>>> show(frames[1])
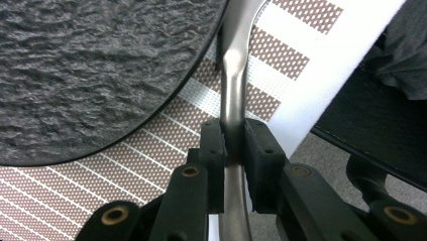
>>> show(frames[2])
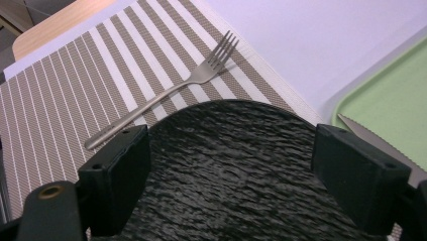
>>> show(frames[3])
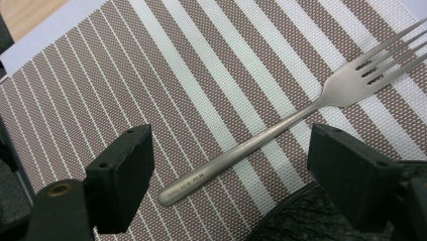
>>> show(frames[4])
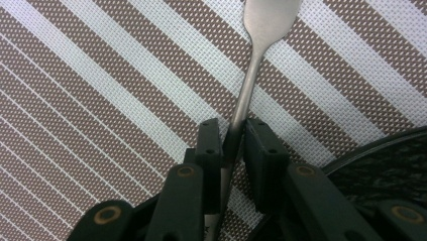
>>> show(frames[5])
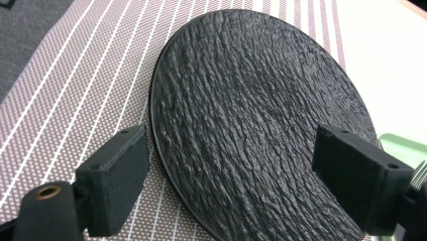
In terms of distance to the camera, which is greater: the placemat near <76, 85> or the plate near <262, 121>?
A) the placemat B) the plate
B
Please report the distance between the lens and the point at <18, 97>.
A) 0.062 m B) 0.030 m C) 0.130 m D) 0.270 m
C
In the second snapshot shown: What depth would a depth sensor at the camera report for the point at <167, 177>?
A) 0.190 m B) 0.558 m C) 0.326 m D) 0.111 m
A
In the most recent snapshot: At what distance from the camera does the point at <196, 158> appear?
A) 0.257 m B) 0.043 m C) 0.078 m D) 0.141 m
D
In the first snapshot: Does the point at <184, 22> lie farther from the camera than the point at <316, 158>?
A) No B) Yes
A
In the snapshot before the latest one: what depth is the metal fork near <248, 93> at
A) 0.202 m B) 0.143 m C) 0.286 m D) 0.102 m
D
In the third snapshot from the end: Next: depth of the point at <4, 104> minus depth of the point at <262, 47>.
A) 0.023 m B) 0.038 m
B
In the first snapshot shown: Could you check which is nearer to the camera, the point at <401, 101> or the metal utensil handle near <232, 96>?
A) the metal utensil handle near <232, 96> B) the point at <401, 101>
A
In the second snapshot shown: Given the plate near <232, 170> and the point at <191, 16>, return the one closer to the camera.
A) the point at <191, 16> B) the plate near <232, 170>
B
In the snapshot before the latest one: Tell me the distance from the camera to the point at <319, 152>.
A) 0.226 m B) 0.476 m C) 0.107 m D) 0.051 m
C
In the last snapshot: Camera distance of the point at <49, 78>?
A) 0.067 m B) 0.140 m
B
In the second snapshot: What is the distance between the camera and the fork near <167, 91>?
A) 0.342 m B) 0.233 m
B
